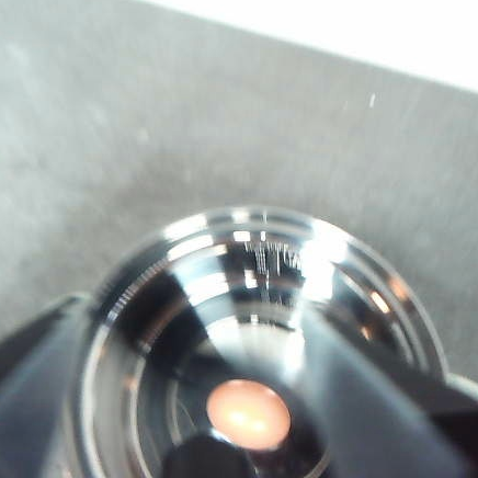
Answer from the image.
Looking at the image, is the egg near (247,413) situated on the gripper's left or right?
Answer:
That's right.
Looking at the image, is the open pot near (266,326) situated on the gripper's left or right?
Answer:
That's right.
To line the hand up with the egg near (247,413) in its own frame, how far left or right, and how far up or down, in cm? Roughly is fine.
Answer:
The gripper should go 4 centimeters right and 21 centimeters down.
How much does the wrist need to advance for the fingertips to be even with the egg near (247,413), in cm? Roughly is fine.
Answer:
19 centimeters or so.
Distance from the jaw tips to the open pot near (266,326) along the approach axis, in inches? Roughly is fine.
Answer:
10 inches in the pointing direction.
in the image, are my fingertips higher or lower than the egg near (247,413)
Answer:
The fingertips are higher in the image.
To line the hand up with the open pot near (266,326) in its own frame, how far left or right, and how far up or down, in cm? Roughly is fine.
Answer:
It's 6 centimeters right and 17 centimeters down.
